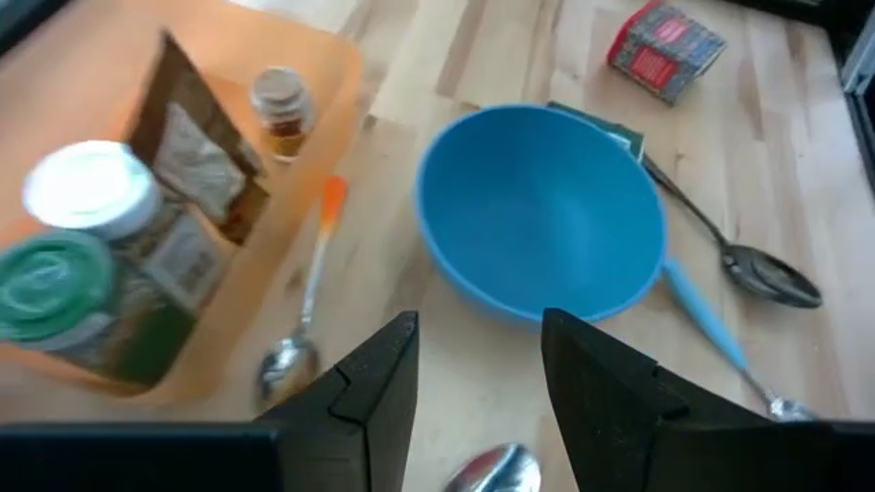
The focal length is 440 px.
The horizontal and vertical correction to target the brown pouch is 13.6 cm to the left and 3.2 cm up.
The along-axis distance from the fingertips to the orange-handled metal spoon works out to 11.4 cm.
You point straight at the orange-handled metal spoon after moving 9.5 cm to the left and 8.9 cm down.
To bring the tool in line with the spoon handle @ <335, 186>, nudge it left.
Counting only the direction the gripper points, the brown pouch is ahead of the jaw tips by 12.5 cm.
